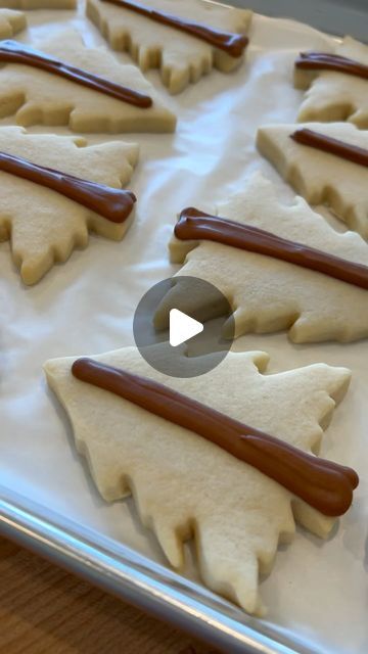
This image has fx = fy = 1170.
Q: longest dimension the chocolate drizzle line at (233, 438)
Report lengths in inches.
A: My estimate is 3.1 in.
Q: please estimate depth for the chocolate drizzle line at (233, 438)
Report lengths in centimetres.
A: 29.5 cm or so.
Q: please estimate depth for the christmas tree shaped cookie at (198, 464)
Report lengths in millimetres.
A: I'd say 293 mm.
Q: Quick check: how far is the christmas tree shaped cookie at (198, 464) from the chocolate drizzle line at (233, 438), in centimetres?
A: Just about 1.1 cm.
